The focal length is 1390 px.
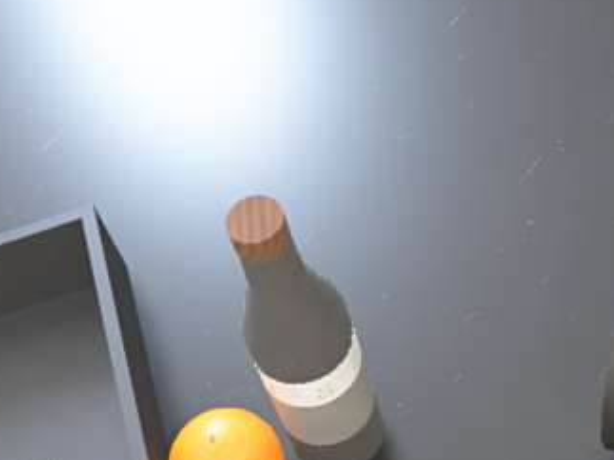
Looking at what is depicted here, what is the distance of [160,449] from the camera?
0.866 meters

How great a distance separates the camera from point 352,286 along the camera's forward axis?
943mm

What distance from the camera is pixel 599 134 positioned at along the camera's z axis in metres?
0.976

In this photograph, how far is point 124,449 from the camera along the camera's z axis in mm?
900

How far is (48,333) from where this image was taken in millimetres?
967

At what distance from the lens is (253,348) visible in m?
0.760
